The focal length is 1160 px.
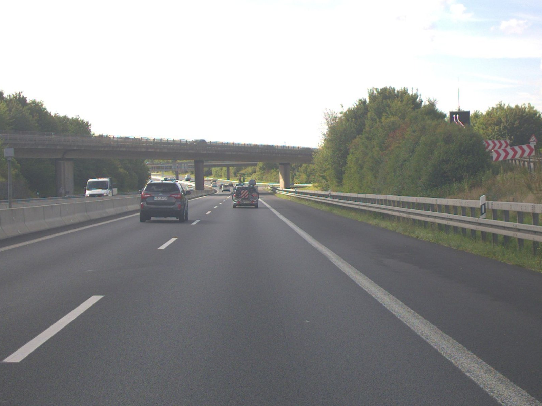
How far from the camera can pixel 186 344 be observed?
11.1 m

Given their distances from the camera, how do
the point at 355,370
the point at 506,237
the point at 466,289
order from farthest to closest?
1. the point at 506,237
2. the point at 466,289
3. the point at 355,370

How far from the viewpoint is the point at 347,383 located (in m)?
9.09

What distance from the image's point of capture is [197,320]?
13059 millimetres

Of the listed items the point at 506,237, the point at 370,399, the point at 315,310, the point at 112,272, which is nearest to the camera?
the point at 370,399

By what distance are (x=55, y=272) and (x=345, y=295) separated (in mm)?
5762

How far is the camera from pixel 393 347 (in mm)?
10926

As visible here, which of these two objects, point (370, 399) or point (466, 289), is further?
point (466, 289)

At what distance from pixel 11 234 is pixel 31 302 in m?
17.2

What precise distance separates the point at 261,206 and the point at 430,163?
19469 millimetres

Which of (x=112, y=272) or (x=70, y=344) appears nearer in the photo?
(x=70, y=344)

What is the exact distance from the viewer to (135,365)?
9.81 metres

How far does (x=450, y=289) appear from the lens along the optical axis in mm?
17301

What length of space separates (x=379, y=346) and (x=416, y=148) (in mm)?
57441

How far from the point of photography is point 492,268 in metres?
21.5

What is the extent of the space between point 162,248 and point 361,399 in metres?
19.3

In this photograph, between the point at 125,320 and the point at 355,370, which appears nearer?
the point at 355,370

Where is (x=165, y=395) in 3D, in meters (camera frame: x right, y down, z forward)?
(-0.77, 1.40, 8.49)

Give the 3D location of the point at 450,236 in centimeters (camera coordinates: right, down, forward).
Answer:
(491, 91, 3172)

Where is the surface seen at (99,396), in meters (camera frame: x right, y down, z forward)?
(-1.25, 1.39, 8.42)

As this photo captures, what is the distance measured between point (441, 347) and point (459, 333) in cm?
137

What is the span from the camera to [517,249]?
1040 inches

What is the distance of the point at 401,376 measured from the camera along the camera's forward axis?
941 centimetres
